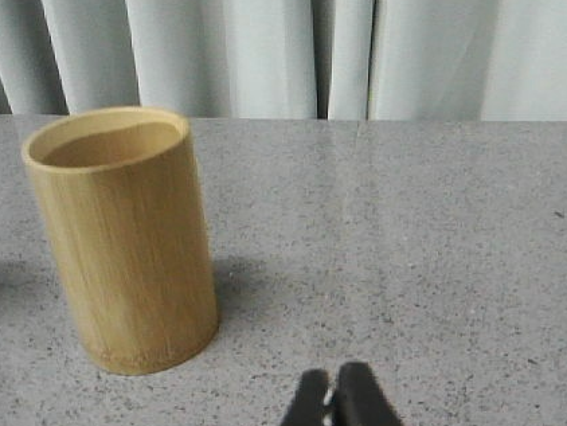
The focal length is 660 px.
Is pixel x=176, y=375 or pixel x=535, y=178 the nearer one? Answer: Pixel x=176, y=375.
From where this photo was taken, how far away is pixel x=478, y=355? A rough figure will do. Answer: Looks like 0.37 meters.
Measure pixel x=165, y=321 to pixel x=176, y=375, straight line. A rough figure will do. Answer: Somewhere around 0.03 meters.
